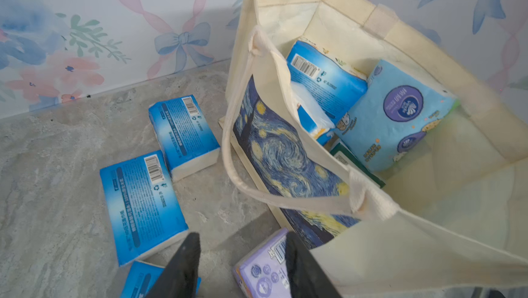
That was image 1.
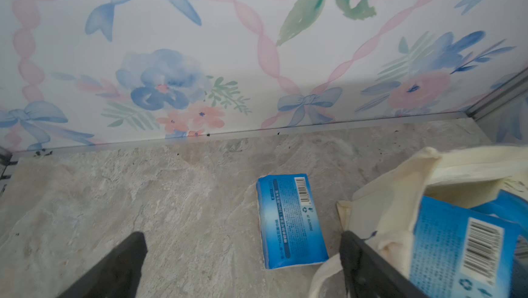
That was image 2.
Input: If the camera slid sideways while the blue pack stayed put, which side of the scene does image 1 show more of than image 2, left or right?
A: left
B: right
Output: B
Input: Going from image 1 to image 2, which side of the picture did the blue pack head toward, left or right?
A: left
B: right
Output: B
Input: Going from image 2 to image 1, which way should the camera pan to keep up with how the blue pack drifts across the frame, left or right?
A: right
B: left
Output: B
